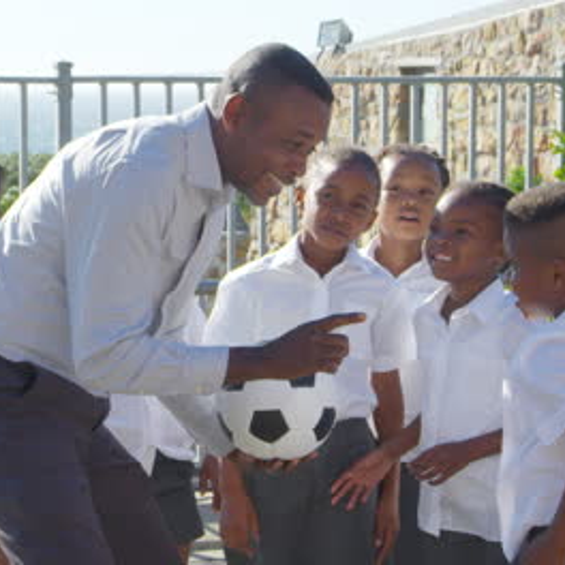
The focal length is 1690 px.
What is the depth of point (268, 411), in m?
4.227
